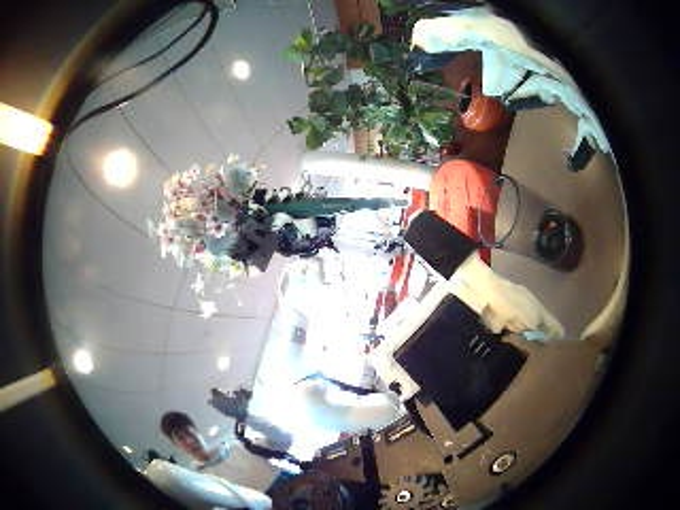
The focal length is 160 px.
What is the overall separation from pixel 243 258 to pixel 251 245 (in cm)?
2.3

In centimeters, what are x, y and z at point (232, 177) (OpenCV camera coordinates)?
(-19.8, -14.2, 25.9)

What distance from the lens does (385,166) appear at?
253.8 centimetres

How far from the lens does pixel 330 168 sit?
283.8 centimetres

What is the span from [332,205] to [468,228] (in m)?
1.020

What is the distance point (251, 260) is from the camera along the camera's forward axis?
8.88 inches

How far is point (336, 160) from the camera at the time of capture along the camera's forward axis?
8.922 feet

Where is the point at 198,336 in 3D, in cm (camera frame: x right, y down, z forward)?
(-157.4, 98.9, 132.8)

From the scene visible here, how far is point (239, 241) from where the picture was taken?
0.714 feet

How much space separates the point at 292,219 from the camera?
26.4 cm

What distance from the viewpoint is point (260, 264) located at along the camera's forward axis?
0.235 metres

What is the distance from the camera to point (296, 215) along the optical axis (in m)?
0.262

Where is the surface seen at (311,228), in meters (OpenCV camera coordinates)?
(-0.041, -0.039, 0.273)

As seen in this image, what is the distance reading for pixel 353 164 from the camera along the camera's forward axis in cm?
267.1
